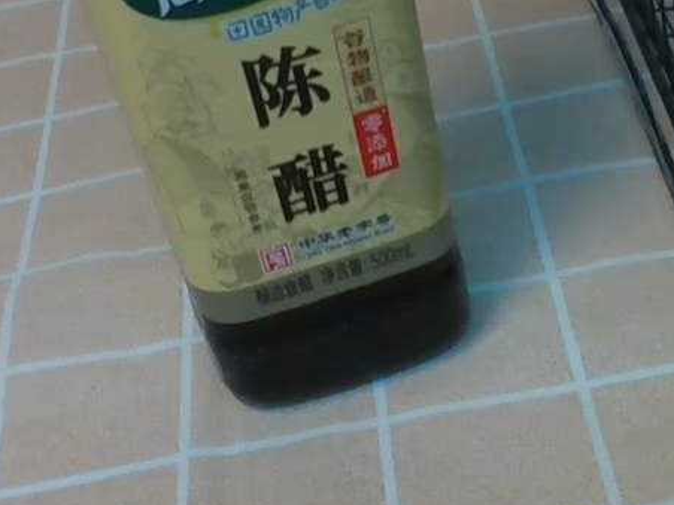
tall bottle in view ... true
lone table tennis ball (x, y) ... can't see any lone table tennis ball
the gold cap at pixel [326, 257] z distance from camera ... not in the image
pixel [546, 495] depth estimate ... 28.9 centimetres
